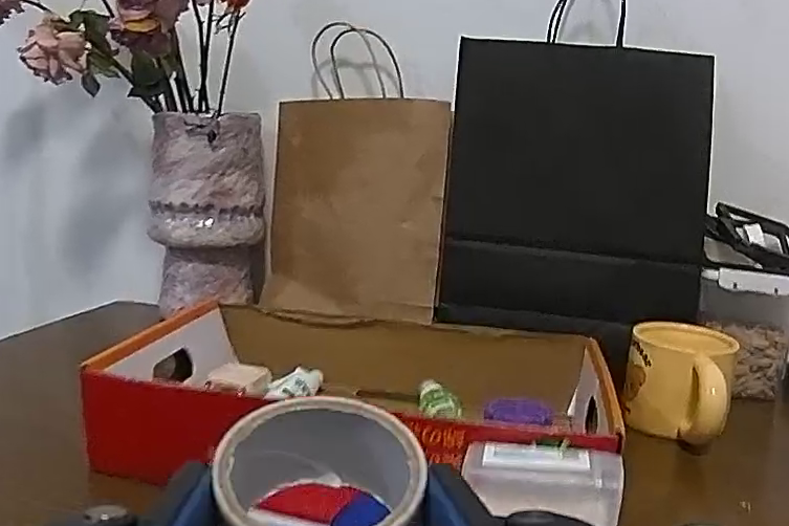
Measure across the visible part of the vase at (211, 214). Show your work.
Real size ≈ 12.7 cm
Opposite edges: (150, 213), (264, 215)
Size in pixels = sqrt((264 - 150)^2 + (215 - 213)^2) = 114 px
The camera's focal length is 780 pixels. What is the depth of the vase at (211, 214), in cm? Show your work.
Depth = focal length * real size / size in pixels = 780 * 12.7 / 114 = 86.9 cm
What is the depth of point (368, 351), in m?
0.656
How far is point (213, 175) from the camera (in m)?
0.822
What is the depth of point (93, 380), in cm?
46.8
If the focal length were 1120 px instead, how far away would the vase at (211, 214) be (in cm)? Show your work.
Depth = focal length * real size / size in pixels = 1120 * 12.7 / 114 = 124.8 cm
